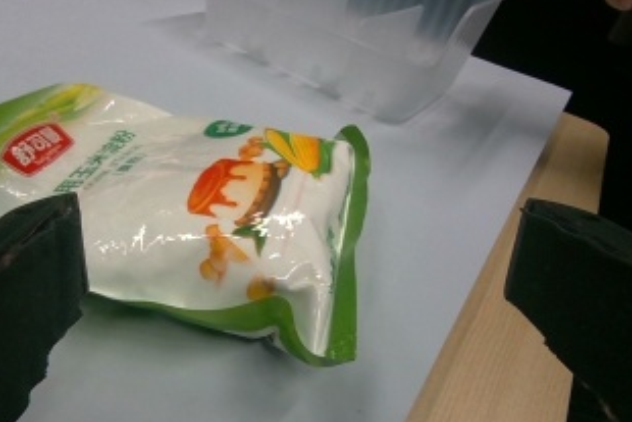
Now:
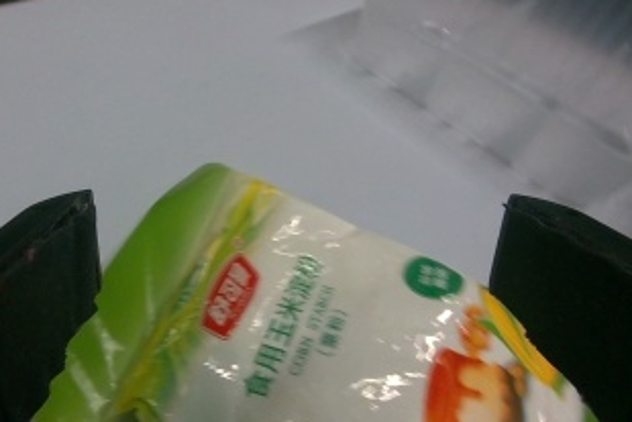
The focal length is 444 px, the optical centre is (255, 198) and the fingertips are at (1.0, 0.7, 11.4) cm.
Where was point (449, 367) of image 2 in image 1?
[223, 167]
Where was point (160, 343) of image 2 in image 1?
out of view
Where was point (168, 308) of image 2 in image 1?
out of view
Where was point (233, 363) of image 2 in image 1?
[32, 190]
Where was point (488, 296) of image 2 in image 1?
[270, 132]
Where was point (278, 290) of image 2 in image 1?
[90, 150]
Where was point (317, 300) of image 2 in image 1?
[123, 152]
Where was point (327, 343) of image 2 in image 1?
[121, 169]
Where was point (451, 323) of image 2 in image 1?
[233, 147]
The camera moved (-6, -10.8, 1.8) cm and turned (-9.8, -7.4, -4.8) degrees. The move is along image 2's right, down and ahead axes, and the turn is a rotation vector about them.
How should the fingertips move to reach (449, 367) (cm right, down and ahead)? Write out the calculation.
Same point in image 1: (223, 167)
Lens distortion: small
With the camera's turn undone = (223, 167) rotated by (9.8, 7.4, 4.8) degrees = (286, 89)
Parallax in y = 89 − 367 = -278 px
Pixels from centre = 89 − 198 = -109 px
Depth = (focal length × move down − pixels from centre × move ahead) / parallax = (444 × (-10.8) − (-109) × 1.8) / (-278) = (-4795.2 − (-196.2)) / (-278) = -4599 / (-278) = 16.5 cm
Right of the camera ≈ 7.3 cm
Down from the camera ≈ 6.4 cm
From the fingertips = (right, down, depth) − fingertips = (7.3, 6.4, 16.5) − (1.0, 0.7, 11.4) = (6.3, 5.7, 5.1) cm
Would the fingertips close on that exact spot? no
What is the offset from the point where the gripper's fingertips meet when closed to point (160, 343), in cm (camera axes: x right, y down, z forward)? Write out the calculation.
Same point in image 1: out of view, so can't triangulate
Estimated depth ≈ 16.5 cm
Right of the camera = (x − centre x) × depth / focal length = (160 − 255) × 16.5 / 444 = -3.5 cm
Down from the camera = (y − centre y) × depth / focal length = (343 − 198) × 16.5 / 444 = 5.4 cm
From the fingertips = (right, down, depth) − fingertips = (-3.5, 5.4, 16.5) − (1.0, 0.7, 11.4) = (-4.5, 4.7, 5.1) cm
Would the fingertips close on that exact spot? no
